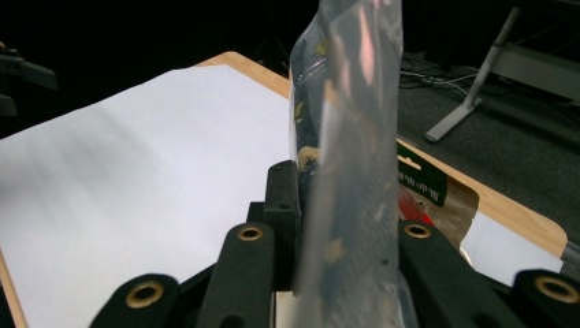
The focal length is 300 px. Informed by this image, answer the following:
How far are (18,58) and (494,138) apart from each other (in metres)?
1.80

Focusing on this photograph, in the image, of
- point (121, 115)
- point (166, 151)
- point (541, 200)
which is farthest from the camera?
point (541, 200)

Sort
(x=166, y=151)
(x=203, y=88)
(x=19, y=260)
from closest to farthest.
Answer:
(x=19, y=260), (x=166, y=151), (x=203, y=88)

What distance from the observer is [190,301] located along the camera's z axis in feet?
0.22

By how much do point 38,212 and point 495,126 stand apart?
188.3 centimetres

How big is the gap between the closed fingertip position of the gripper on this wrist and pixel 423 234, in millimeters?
47

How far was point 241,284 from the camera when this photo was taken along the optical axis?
0.189ft

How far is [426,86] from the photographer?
72.70 inches

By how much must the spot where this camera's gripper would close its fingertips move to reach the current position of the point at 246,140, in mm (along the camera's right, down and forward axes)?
(-85, -50, 420)

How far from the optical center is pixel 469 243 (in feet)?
1.29

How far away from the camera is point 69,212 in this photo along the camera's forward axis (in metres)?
0.43

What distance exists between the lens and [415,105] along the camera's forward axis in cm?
171.9

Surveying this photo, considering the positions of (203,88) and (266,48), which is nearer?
(203,88)

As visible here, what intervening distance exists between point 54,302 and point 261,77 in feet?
1.80

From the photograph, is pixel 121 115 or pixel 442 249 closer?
pixel 442 249

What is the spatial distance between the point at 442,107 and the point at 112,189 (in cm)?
174.4

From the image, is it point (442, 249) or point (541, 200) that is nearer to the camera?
point (442, 249)

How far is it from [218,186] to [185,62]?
3.953 ft

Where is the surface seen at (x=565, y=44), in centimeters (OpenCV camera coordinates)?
(132.4, -57.6, 142.2)

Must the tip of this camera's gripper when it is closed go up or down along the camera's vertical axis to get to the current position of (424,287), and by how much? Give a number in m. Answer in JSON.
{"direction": "down", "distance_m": 0.018}

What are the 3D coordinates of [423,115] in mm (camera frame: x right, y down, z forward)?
(749, -274, 1660)

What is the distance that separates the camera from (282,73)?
5.885ft

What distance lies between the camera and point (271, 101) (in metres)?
0.61

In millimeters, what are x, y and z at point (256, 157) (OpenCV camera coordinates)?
(-56, -11, 502)

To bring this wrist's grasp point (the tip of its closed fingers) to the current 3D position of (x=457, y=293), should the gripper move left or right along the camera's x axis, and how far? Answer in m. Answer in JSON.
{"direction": "right", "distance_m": 0.022}

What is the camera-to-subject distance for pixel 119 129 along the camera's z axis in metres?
0.55

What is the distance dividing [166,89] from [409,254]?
67.5 centimetres
